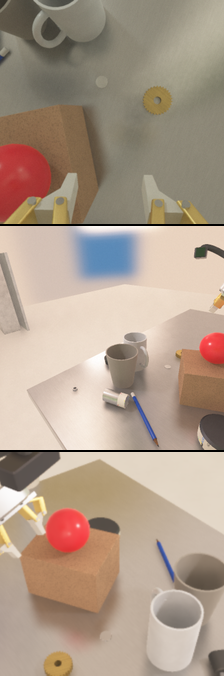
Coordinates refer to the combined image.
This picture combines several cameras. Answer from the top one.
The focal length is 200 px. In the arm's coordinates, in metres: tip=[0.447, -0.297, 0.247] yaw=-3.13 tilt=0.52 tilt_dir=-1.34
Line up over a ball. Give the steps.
Ball: pixel (7, 180)
Spot straight below the gripper: (126, 138)
Offset right in the picture ≈ -0.090 m
Offset up in the picture ≈ -0.015 m
Picture right, in the arm's axes = (cos(yaw), sin(yaw)) = (cos(-3.13), sin(-3.13)) = (-1.000, -0.012)
Picture up, in the arm's axes = (-sin(yaw), cos(yaw)) = (0.012, -1.000)
Move = offset right * picture right + offset up * picture up = -0.090 * (-1.000, -0.012) + (-0.015) * (0.012, -1.000) = (0.090, 0.016) m
New position = tip + move = (0.447, -0.297) + (0.090, 0.016) = (0.537, -0.281) m
Length of the move = sqrt(0.090^2 + 0.016^2) = 0.091 m
Lined up already (within 0.02 m)? 0.091 >= 0.02, so no
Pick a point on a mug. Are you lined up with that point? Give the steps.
Mug: pixel (70, 20)
Spot straight below the gripper: (126, 138)
Offset right in the picture ≈ -0.069 m
Offset up in the picture ≈ 0.157 m
Picture right, in the arm's axes = (cos(yaw), sin(yaw)) = (cos(-3.13), sin(-3.13)) = (-1.000, -0.012)
Picture up, in the arm's axes = (-sin(yaw), cos(yaw)) = (0.012, -1.000)
Move = offset right * picture right + offset up * picture up = -0.069 * (-1.000, -0.012) + 0.157 * (0.012, -1.000) = (0.071, -0.156) m
New position = tip + move = (0.447, -0.297) + (0.071, -0.156) = (0.518, -0.453) m
Length of the move = sqrt(0.071^2 + (-0.156)^2) = 0.171 m
Lined up (within 0.02 m)? 0.171 >= 0.02, so no
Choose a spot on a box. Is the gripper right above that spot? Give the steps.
Box: pixel (54, 142)
Spot straight below the gripper: (126, 138)
Offset right in the picture ≈ -0.080 m
Offset up in the picture ≈ 0.006 m (measured parallel to the ground, though from here the point appears below the landing spot)
Picture right, in the arm's axes = (cos(yaw), sin(yaw)) = (cos(-3.13), sin(-3.13)) = (-1.000, -0.012)
Picture up, in the arm's axes = (-sin(yaw), cos(yaw)) = (0.012, -1.000)
Move = offset right * picture right + offset up * picture up = -0.080 * (-1.000, -0.012) + 0.006 * (0.012, -1.000) = (0.080, -0.005) m
New position = tip + move = (0.447, -0.297) + (0.080, -0.005) = (0.527, -0.302) m
Length of the move = sqrt(0.080^2 + (-0.005)^2) = 0.080 m
Lined up (within 0.02 m)? 0.080 >= 0.02, so no
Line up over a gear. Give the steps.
Gear: pixel (163, 98)
Spot straight below the gripper: (126, 138)
Offset right in the picture ≈ 0.056 m
Offset up in the picture ≈ 0.065 m
Picture right, in the arm's axes = (cos(yaw), sin(yaw)) = (cos(-3.13), sin(-3.13)) = (-1.000, -0.012)
Picture up, in the arm's axes = (-sin(yaw), cos(yaw)) = (0.012, -1.000)
Move = offset right * picture right + offset up * picture up = 0.056 * (-1.000, -0.012) + 0.065 * (0.012, -1.000) = (-0.055, -0.066) m
New position = tip + move = (0.447, -0.297) + (-0.055, -0.066) = (0.392, -0.363) m
Length of the move = sqrt((-0.055)^2 + (-0.066)^2) = 0.086 m
Lined up already (within 0.02 m)? 0.086 >= 0.02, so no
